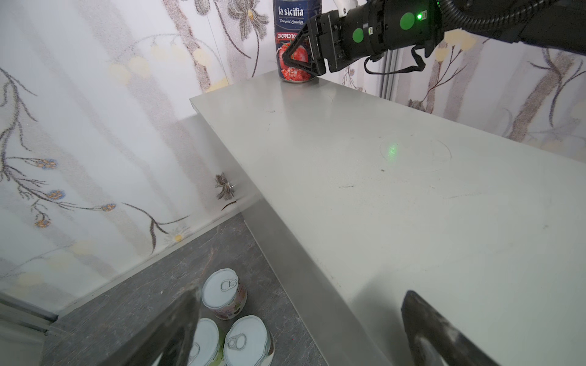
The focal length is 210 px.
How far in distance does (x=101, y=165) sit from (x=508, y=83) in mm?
1008

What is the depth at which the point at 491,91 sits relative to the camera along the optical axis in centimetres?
58.3

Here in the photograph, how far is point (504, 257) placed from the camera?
0.114 meters

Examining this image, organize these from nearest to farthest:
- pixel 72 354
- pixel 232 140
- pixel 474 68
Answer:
pixel 232 140, pixel 72 354, pixel 474 68

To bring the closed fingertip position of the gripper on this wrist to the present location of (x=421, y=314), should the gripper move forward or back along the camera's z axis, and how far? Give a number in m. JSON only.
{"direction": "back", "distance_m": 0.017}

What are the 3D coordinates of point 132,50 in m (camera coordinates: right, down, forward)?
(-0.312, -0.227, 0.380)

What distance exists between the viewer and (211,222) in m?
0.648

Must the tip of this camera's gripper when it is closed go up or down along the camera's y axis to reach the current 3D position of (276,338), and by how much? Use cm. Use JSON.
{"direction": "down", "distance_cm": 23.3}

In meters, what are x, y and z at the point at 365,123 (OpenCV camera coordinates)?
(0.076, -0.061, 0.235)

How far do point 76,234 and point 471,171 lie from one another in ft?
2.325

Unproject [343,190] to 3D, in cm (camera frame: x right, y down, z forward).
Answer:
(3.5, 0.8, 16.5)

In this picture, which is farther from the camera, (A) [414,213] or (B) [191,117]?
(B) [191,117]

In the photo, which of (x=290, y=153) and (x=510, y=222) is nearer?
(x=510, y=222)

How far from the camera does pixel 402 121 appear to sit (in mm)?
230

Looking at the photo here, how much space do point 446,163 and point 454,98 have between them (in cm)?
66.5

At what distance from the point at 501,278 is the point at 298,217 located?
4.64 inches

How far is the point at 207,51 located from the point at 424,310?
54.7cm

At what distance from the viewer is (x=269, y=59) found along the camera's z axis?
1.760ft

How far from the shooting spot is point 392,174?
17.2cm

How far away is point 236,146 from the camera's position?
232mm

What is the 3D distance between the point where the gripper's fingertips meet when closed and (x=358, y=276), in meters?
0.040

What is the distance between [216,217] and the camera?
65.1 cm

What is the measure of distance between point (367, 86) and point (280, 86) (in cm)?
57.2

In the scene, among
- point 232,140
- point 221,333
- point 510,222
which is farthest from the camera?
point 221,333

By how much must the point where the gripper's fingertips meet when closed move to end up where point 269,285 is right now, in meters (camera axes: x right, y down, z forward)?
(-0.068, 0.173, 0.373)

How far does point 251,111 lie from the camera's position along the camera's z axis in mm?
296
